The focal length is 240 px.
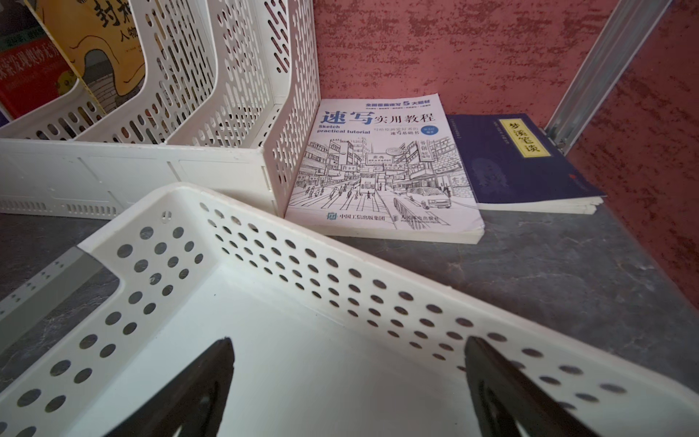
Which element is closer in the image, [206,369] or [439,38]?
[206,369]

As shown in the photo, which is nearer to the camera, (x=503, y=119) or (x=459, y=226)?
(x=459, y=226)

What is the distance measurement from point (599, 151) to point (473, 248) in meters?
0.29

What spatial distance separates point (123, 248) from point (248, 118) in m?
0.23

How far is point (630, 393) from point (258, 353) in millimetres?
192

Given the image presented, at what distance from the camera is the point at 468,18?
0.32 meters

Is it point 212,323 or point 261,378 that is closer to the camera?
point 261,378

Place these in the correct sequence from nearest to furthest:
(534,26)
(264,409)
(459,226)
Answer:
1. (264,409)
2. (459,226)
3. (534,26)

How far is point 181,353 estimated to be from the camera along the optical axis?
17.5 cm

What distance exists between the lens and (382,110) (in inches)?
15.04

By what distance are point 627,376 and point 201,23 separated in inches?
19.82

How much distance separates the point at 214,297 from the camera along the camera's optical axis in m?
0.20

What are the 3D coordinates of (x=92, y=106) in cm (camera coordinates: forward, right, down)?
(28.5, -29.4, -11.6)

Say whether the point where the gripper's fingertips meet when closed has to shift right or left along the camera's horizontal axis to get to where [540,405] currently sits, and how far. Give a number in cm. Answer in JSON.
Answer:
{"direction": "right", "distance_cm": 4.9}

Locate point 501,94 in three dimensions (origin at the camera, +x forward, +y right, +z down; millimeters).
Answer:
(384, 244, -173)

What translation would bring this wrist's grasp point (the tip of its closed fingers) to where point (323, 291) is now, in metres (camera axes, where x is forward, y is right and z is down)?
(0.072, -0.015, -0.001)

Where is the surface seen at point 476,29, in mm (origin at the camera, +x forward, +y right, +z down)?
(331, 177, -232)

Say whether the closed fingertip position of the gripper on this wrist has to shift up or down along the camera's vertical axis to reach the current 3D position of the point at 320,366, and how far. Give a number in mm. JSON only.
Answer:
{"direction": "down", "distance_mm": 48}

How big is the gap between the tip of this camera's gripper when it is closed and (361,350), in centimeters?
9.1

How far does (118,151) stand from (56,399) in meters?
0.16

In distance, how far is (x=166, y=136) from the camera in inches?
11.83

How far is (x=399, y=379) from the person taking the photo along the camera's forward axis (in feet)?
0.54

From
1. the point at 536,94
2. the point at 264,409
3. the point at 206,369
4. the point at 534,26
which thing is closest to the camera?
the point at 206,369

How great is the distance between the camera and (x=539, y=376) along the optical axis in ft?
0.38

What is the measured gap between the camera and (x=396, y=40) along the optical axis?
348 millimetres

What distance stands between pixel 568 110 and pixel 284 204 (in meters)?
0.45

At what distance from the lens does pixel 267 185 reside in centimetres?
21.0
